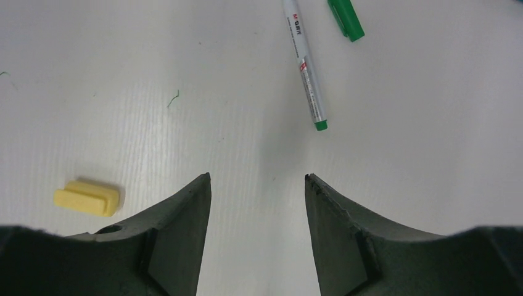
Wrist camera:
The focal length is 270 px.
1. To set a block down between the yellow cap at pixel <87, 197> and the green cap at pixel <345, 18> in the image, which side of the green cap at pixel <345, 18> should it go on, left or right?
left
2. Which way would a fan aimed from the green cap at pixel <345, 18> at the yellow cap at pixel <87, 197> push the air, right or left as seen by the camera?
left
